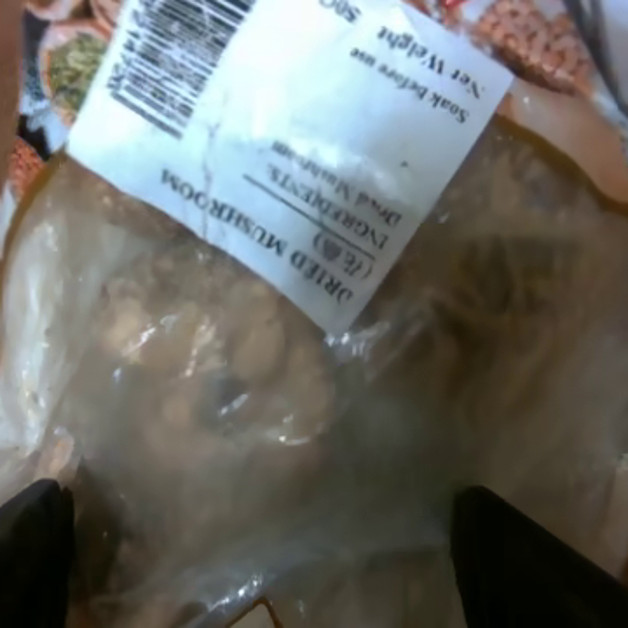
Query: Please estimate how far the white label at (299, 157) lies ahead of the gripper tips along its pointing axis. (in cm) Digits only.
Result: 2.4
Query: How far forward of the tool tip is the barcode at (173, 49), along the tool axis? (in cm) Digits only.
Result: 3.6
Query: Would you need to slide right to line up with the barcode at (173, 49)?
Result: No
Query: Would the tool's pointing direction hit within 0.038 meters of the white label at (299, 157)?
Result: No
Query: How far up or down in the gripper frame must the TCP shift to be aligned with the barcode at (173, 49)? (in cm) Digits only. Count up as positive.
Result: 7.2
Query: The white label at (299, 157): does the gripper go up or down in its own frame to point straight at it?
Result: up
